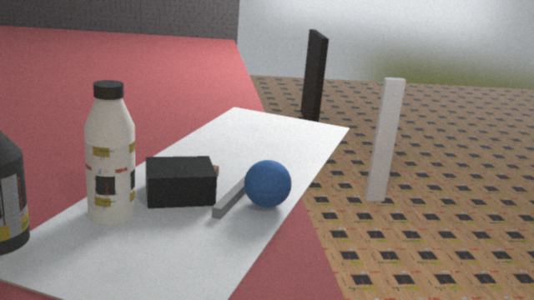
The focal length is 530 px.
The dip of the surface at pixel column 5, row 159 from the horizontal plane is 55°.
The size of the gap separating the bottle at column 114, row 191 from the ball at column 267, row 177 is 12.5 cm.
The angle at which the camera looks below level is 21°.
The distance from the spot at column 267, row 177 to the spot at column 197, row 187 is 8.2 cm.
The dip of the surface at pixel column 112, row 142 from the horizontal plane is 90°.
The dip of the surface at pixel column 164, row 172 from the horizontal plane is 0°.
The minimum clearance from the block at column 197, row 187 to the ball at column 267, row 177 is 3.3 cm.
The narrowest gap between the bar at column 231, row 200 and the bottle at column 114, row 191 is 8.5 cm.
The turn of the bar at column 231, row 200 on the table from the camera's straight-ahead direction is 18°.
